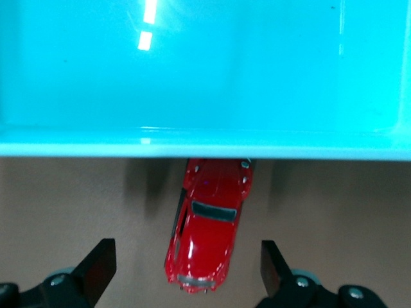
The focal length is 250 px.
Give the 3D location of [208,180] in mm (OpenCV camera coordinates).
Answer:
(1, 15, 147)

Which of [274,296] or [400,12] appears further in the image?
[400,12]

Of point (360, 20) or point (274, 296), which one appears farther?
point (360, 20)

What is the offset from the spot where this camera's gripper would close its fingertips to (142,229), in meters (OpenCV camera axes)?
(-0.036, -0.006, 0.016)

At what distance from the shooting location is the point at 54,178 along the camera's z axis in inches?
6.88

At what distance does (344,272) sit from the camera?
185 millimetres

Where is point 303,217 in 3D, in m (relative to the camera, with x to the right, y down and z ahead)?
(0.071, 0.047, 0.183)

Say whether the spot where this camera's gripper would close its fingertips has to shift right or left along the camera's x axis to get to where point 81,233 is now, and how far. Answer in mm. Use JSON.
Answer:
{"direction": "left", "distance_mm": 78}

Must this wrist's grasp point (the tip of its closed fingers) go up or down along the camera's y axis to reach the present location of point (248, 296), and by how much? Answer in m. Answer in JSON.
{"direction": "down", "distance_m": 0.047}

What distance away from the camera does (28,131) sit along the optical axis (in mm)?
166

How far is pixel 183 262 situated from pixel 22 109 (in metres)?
0.146

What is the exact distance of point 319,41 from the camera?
17.2cm

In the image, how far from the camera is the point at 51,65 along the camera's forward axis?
0.541 ft

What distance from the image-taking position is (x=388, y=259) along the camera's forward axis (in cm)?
18.6

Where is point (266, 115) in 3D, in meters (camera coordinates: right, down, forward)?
(0.041, -0.027, 0.174)

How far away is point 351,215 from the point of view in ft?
0.604

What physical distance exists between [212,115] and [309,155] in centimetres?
6.8

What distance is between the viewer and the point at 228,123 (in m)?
0.173

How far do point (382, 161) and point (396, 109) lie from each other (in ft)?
0.127

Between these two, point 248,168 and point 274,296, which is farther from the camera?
point 248,168

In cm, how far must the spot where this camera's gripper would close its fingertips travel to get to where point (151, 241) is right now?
3.5

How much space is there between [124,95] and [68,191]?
0.262 feet

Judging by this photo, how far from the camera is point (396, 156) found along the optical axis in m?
0.165

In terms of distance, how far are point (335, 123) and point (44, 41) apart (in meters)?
0.207

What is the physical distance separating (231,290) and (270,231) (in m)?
0.054
